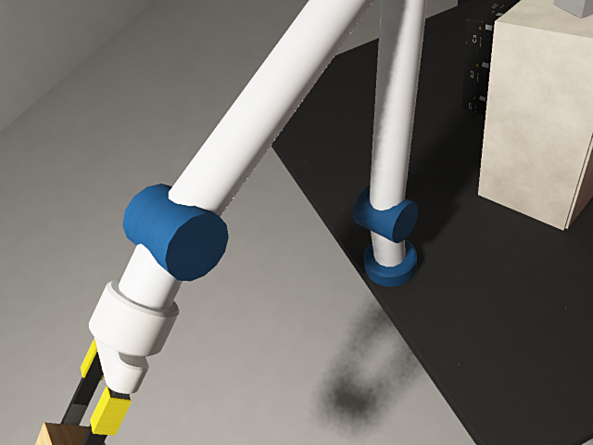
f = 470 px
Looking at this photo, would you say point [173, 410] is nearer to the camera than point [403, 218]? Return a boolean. false
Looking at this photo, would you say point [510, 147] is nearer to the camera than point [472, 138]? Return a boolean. true
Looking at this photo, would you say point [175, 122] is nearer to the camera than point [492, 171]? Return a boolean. false
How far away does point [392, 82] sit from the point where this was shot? approximately 59.4 centimeters
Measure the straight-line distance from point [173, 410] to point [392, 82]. approximately 119.9 centimeters
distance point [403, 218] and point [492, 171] approximately 25.4 centimeters
